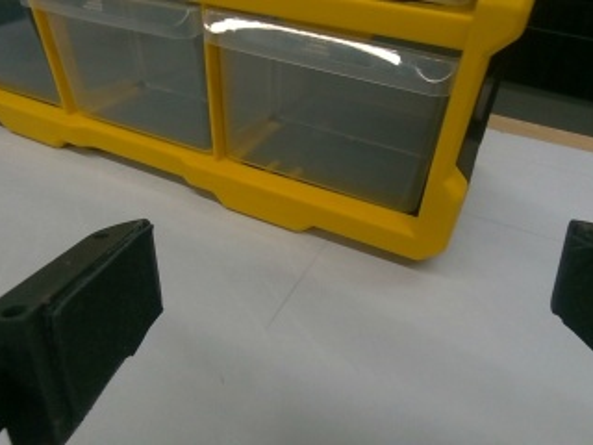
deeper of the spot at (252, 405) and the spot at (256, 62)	The spot at (256, 62)
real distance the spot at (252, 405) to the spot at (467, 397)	83 mm
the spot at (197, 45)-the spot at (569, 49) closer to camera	The spot at (197, 45)
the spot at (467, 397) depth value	154 mm
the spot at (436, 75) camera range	150 mm
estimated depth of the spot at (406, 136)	180 mm
